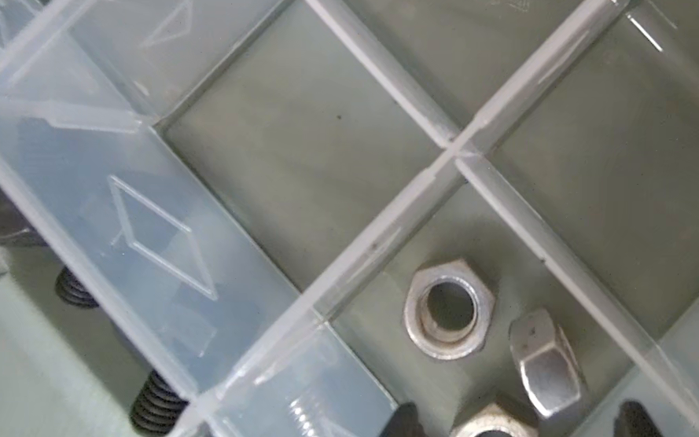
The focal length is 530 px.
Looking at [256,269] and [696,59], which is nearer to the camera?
[696,59]

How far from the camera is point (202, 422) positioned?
0.117m

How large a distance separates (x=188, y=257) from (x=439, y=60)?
3.13 inches

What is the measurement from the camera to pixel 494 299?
0.501 feet

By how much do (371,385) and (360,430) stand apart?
0.060ft

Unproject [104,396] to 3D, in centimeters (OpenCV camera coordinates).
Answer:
(-6.5, 4.5, 19.2)

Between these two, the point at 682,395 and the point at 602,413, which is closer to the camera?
the point at 682,395

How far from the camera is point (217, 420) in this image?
0.116 meters

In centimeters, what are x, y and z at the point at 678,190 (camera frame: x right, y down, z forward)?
(9.3, -0.6, 13.3)

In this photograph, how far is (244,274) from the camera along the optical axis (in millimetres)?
155

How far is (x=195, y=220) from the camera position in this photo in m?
0.158

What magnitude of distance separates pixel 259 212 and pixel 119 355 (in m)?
0.055

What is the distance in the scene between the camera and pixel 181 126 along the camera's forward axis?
0.586 ft

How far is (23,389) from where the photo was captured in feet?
0.598

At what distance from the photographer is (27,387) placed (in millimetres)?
183

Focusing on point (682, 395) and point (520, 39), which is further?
point (520, 39)

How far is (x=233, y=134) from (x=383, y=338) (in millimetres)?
72
